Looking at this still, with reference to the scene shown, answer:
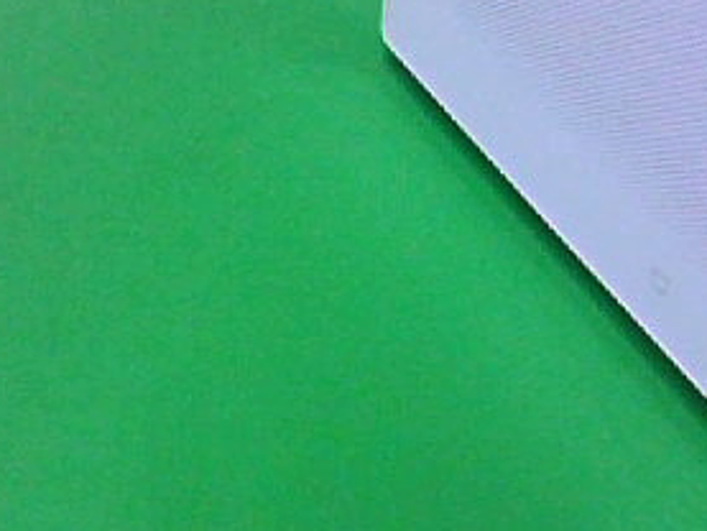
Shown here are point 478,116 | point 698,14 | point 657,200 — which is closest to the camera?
point 698,14

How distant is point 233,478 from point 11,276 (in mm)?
121

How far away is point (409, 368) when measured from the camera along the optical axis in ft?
1.455

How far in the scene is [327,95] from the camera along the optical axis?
0.536 metres

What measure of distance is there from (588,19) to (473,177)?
4.22 inches

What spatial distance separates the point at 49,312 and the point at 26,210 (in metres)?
0.053

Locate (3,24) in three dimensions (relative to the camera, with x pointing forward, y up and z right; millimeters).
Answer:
(557, 108, -157)

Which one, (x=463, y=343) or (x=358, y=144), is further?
(x=358, y=144)

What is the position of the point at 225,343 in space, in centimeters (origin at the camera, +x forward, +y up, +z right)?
(44.7, -2.8, -4.6)

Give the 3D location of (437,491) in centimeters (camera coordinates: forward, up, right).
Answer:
(41.2, -7.3, 2.7)

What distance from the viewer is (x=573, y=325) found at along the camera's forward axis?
0.460m

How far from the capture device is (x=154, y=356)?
44.2 centimetres

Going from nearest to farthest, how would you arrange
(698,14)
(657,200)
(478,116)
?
(698,14), (657,200), (478,116)

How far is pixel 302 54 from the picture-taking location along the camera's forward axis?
1.812 ft

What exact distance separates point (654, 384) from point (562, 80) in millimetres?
110

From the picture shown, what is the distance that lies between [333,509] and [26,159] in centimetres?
19.9

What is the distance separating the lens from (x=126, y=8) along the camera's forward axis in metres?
0.567

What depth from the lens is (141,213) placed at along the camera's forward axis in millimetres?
486

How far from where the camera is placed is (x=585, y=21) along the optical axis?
0.416m

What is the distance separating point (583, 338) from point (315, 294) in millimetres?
98

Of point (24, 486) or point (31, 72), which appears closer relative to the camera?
point (24, 486)

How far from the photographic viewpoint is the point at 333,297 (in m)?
0.463
